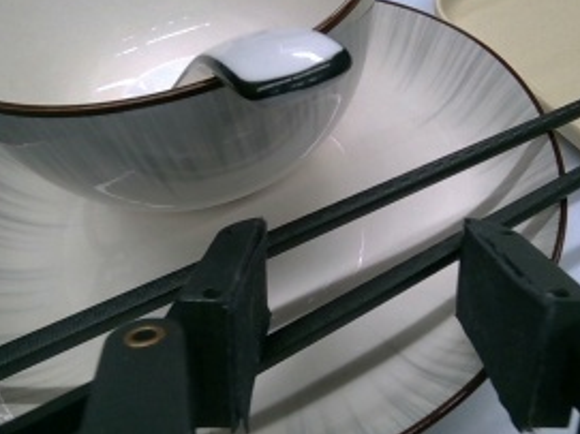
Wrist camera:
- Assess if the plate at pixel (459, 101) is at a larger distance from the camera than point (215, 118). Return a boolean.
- True
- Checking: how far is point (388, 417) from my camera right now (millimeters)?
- Roughly 97 millimeters.
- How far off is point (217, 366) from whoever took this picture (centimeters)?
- Roughly 7.0 centimeters.
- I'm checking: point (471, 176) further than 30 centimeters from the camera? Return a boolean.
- False
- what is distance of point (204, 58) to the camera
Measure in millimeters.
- Roughly 83 millimeters.
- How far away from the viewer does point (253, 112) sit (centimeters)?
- Roughly 10.0 centimeters.
